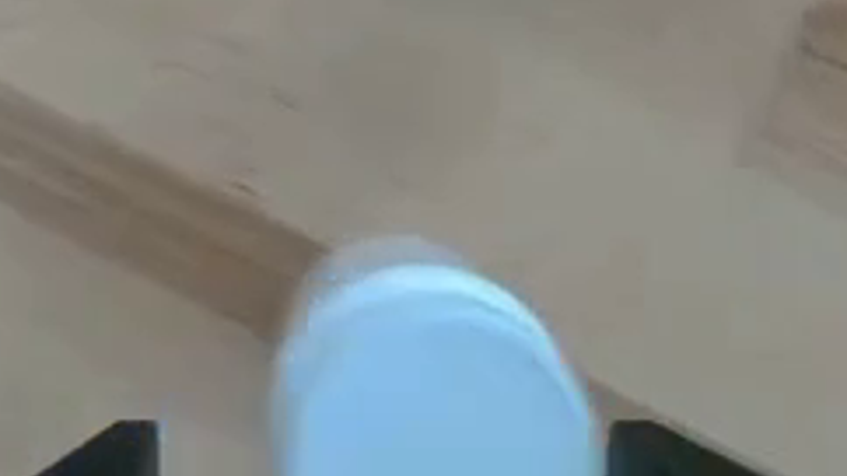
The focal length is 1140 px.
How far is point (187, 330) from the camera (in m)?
0.199
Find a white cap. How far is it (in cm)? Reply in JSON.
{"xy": [435, 418], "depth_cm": 12.6}
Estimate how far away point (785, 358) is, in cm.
19.9
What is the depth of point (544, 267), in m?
0.197
